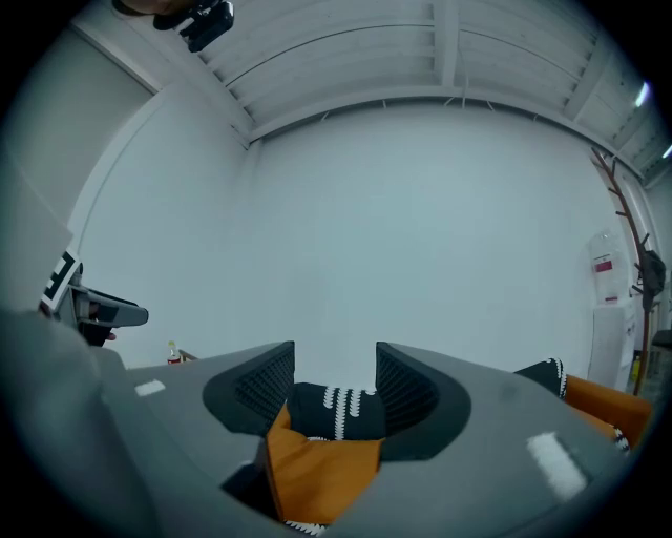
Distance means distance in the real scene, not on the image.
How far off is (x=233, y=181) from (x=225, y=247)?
617mm

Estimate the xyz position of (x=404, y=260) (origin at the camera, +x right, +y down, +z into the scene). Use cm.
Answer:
(34.9, -3.4, 74.6)

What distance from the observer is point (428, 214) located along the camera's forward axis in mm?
752

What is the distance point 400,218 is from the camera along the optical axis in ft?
2.607

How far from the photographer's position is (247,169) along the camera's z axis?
4.008 ft

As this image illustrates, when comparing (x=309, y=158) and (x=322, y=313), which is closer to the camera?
(x=322, y=313)

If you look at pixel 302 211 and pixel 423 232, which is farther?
pixel 302 211

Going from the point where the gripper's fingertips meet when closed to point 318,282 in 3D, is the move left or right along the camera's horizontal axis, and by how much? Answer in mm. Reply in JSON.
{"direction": "left", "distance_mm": 79}

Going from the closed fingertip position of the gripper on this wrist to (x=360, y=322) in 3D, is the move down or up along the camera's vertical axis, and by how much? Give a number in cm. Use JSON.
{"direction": "down", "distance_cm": 21.7}

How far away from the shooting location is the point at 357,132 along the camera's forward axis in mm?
1024

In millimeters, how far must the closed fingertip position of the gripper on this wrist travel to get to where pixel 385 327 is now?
692

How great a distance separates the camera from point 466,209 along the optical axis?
0.690 meters

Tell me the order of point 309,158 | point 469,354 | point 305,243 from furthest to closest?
point 309,158 > point 305,243 > point 469,354

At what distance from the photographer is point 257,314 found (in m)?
0.933

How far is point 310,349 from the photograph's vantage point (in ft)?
2.585

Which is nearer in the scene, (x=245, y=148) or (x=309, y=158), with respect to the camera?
(x=309, y=158)

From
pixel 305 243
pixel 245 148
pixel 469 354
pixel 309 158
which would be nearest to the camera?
pixel 469 354

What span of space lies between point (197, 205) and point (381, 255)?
1274 millimetres

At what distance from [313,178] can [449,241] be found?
3.120 ft

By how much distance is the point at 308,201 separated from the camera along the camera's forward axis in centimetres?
99.8

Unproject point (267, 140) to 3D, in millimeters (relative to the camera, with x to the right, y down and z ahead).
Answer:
(-725, -1368, 1365)

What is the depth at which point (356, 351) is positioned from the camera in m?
0.720

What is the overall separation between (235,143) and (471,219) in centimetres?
198.7

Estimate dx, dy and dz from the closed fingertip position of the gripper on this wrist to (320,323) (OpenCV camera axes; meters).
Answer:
(-0.065, 0.242, 0.696)

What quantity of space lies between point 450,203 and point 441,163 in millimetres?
309

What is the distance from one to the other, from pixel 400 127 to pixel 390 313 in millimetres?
1326

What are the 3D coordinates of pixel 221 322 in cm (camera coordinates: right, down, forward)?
(-84.0, 40.9, 99.4)
